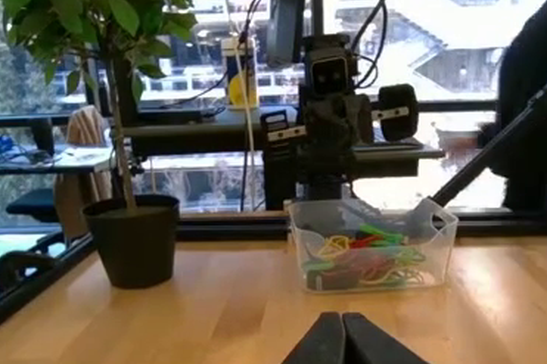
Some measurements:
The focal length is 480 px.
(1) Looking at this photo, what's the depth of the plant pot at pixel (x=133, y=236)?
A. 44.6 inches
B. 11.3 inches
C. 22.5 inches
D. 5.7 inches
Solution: C
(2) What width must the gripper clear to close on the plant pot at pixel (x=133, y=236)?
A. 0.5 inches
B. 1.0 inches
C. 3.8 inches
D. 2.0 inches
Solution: C
